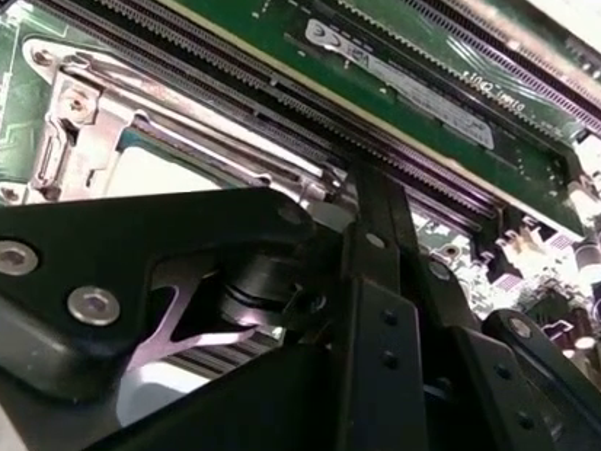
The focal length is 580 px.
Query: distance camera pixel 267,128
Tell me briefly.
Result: The camera sees pixel 267,128 at a depth of 15 centimetres.
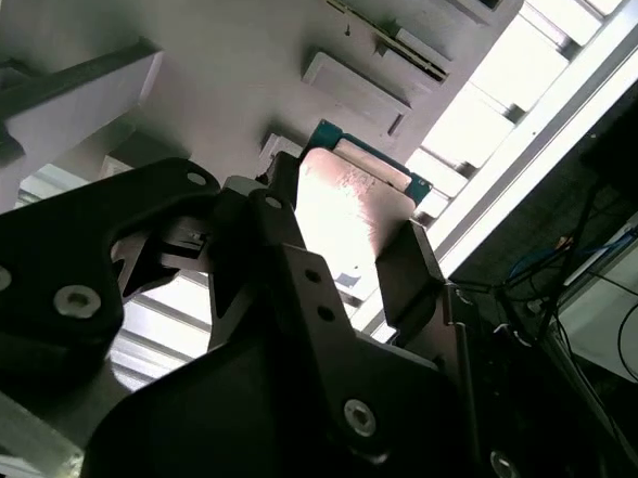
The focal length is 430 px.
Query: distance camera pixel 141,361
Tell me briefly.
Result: The camera sees pixel 141,361 at a depth of 34 centimetres.
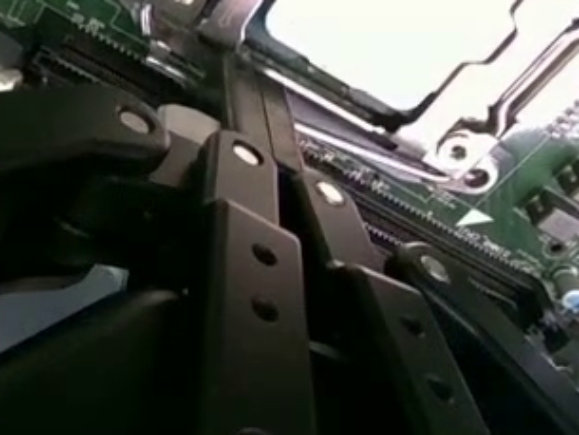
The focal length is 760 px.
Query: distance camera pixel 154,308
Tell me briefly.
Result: The camera sees pixel 154,308 at a depth of 9 centimetres.
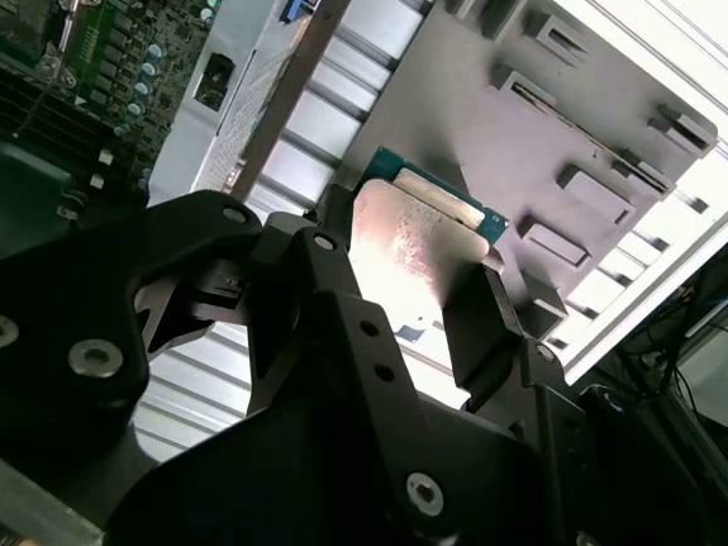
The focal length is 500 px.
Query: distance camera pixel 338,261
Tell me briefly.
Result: The camera sees pixel 338,261 at a depth of 11 centimetres.
